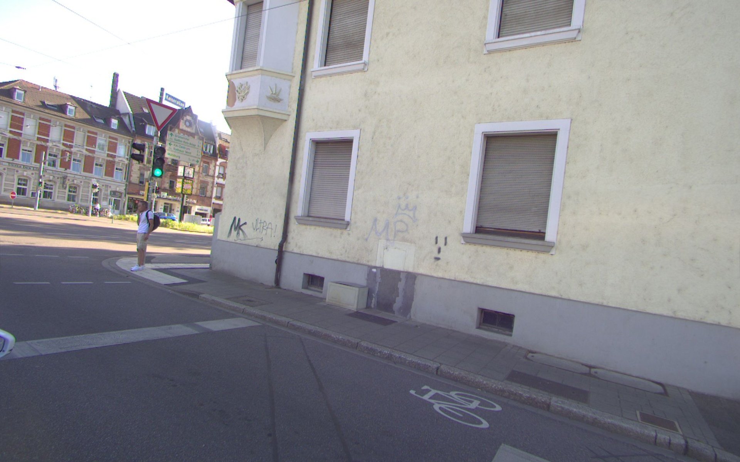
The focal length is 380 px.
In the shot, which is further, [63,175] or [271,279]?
[63,175]

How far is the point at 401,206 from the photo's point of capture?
7.53 metres

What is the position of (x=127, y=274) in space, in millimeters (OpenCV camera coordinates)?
(-5779, 754, 8998)

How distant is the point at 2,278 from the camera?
668 centimetres

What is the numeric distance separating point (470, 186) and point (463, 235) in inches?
33.3

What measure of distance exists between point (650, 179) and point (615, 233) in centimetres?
85

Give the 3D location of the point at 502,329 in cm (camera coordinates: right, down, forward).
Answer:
(306, 200, 894)

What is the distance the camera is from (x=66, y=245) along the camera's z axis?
41.5ft

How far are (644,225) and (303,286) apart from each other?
6.47 meters

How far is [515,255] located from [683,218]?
2267 millimetres

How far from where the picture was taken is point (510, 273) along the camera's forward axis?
641cm

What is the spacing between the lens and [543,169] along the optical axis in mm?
6363

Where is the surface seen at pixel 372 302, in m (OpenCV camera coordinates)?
(0.02, 1.17, 7.66)

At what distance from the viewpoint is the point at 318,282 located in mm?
8719

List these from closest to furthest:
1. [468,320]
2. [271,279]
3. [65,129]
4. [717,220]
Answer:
[717,220] → [468,320] → [271,279] → [65,129]

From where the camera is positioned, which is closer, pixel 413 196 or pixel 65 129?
pixel 413 196

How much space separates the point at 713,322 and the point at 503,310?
2.67 m

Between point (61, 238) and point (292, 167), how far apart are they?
11.4 m

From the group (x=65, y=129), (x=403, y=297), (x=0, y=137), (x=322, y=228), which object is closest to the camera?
(x=403, y=297)

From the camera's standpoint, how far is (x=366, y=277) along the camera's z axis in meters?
7.79

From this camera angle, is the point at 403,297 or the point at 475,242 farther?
the point at 403,297

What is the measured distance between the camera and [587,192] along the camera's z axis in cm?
587

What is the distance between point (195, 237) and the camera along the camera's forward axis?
26.8 meters
